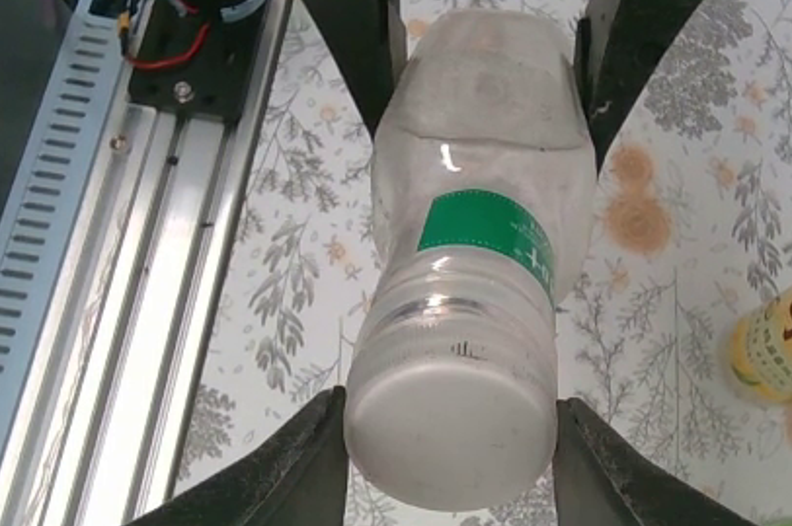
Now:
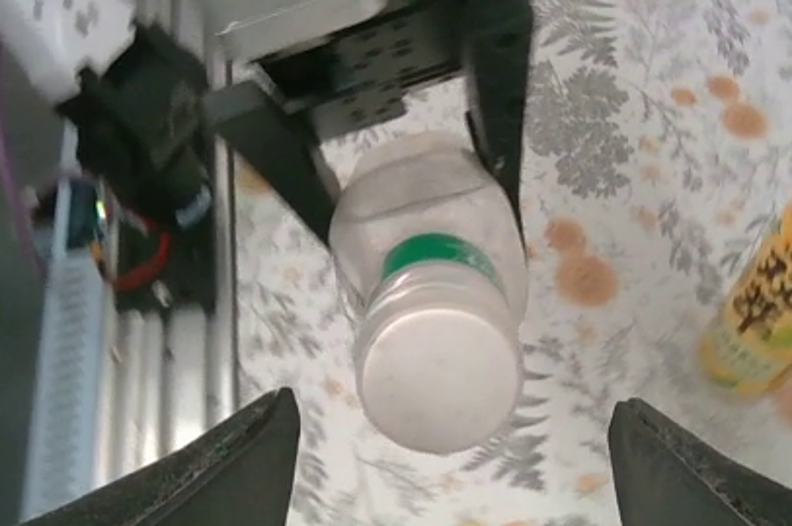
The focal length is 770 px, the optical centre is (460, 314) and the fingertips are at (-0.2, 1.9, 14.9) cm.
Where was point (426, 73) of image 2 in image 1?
out of view
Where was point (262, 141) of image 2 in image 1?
out of view
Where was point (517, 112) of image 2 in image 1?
[652, 57]
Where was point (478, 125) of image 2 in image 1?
[597, 48]
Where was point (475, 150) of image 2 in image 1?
[577, 69]
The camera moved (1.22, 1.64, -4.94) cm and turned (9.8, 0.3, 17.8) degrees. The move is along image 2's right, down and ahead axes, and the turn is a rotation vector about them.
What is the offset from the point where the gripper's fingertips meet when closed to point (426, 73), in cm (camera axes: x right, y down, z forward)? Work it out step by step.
In image 1: out of view, so can't triangulate
Estimated depth ~ 27.8 cm
Right of the camera = (x - centre x) * depth / focal length = (426 - 460) * 27.8 / 770 = -1.2 cm
Down from the camera = (y - centre y) * depth / focal length = (73 - 314) * 27.8 / 770 = -8.7 cm
From the fingertips = (right, down, depth) - fingertips = (-1.2, -8.7, 27.8) - (-0.2, 1.9, 14.9) = (-1.0, -10.6, 12.9) cm
If I closed now, would that point be between the fingertips? no
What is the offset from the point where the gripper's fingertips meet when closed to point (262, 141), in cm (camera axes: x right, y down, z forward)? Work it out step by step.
In image 1: out of view, so can't triangulate
Estimated depth ~ 24.3 cm
Right of the camera = (x - centre x) * depth / focal length = (262 - 460) * 24.3 / 770 = -6.2 cm
Down from the camera = (y - centre y) * depth / focal length = (141 - 314) * 24.3 / 770 = -5.5 cm
From the fingertips = (right, down, depth) - fingertips = (-6.2, -5.5, 24.3) - (-0.2, 1.9, 14.9) = (-6.0, -7.4, 9.4) cm
If I closed now, would that point be between the fingertips? no
